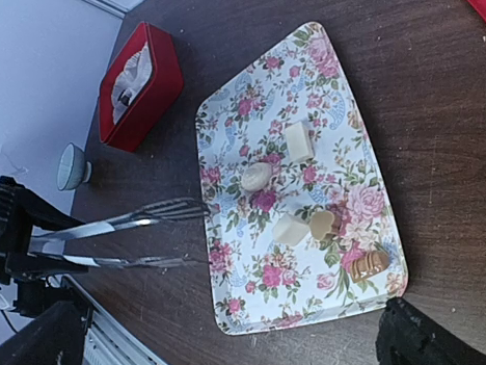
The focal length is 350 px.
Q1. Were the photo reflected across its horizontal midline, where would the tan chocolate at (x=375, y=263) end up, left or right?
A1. right

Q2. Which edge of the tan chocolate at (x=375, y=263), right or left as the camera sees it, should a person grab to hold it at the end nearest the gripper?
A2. left

